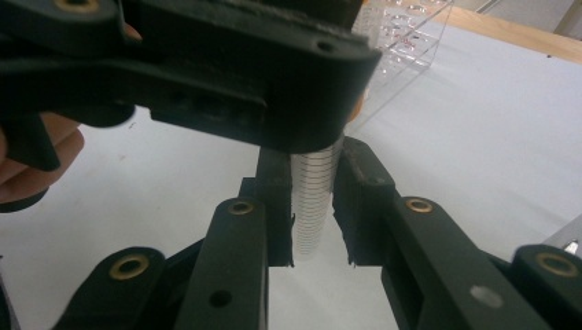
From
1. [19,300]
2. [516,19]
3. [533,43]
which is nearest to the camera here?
[19,300]

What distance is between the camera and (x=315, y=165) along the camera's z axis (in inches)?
3.43

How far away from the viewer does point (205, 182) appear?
0.239 m

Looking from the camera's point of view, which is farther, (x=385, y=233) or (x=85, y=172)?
(x=85, y=172)

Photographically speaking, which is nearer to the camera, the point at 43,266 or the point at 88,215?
the point at 43,266

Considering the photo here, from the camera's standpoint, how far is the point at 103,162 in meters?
0.257

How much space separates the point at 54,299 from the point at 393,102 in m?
0.304

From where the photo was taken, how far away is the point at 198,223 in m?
0.215

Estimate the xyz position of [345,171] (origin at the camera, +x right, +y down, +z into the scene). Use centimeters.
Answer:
(1.6, 0.2, 8.7)

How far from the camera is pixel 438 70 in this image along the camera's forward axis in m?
0.315

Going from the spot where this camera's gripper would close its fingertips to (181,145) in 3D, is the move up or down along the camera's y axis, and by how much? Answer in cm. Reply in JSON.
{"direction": "up", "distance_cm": 2.4}

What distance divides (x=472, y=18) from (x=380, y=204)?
18.60 inches

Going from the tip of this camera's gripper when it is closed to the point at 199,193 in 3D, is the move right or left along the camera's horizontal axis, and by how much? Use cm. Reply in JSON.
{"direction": "left", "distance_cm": 7.9}

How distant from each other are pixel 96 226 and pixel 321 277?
6.57 inches

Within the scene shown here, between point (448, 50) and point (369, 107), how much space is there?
0.143 meters

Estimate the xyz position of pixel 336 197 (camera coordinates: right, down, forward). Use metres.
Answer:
(0.015, 0.010, 0.095)

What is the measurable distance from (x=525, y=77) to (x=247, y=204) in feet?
1.151

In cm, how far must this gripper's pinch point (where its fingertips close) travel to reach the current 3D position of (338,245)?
10.2

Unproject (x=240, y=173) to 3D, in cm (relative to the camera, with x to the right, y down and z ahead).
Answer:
(-4.0, 0.7, 24.2)

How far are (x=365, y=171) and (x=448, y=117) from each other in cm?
23.1

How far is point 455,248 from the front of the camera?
0.059 metres

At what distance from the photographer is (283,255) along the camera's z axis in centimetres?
7.9

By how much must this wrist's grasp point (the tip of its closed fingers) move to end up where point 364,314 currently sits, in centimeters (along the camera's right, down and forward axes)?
(3.4, 8.0, 6.0)

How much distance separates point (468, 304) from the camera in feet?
0.151

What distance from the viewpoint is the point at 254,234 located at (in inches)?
2.50

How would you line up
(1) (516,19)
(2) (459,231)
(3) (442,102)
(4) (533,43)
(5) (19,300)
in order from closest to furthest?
(2) (459,231) < (5) (19,300) < (3) (442,102) < (4) (533,43) < (1) (516,19)

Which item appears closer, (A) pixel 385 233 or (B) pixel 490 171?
(A) pixel 385 233
